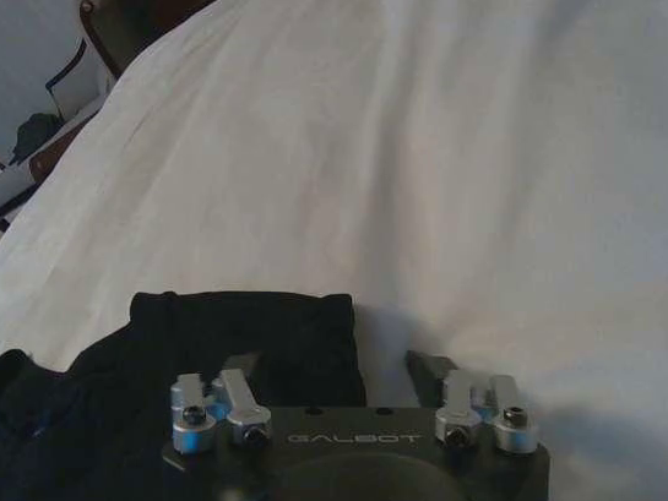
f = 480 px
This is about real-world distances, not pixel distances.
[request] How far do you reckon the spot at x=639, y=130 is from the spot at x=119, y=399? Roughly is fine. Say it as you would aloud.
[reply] twenty-eight centimetres
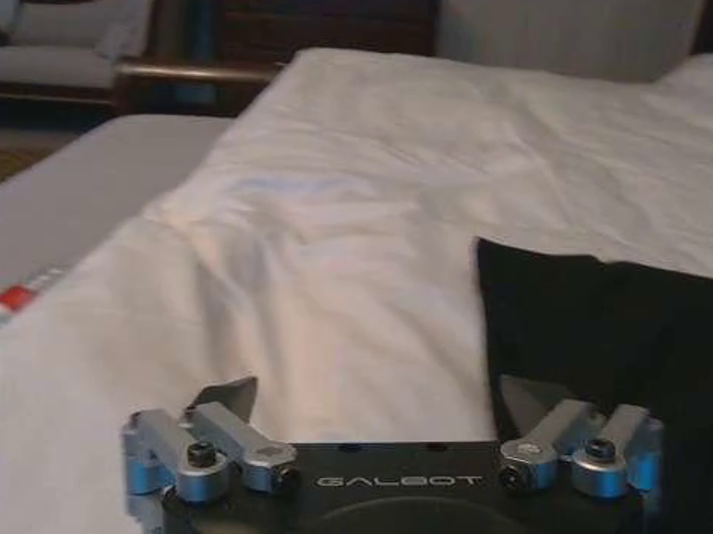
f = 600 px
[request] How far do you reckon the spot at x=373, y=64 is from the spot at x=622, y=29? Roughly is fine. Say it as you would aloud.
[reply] two hundred sixty-nine centimetres
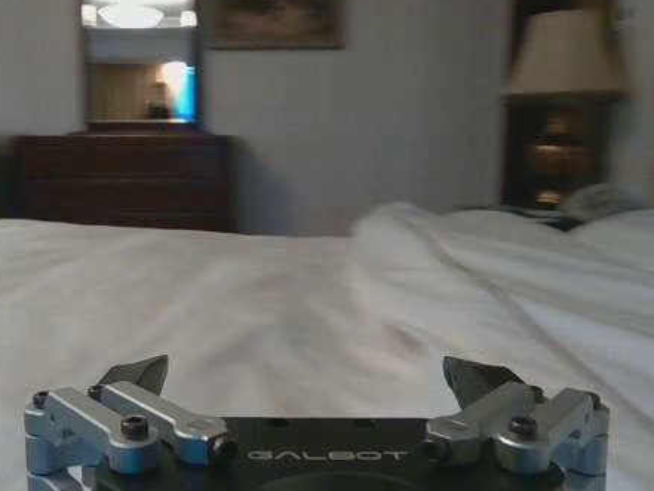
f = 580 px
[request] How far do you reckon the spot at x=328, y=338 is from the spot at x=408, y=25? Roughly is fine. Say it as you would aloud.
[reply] three hundred three centimetres
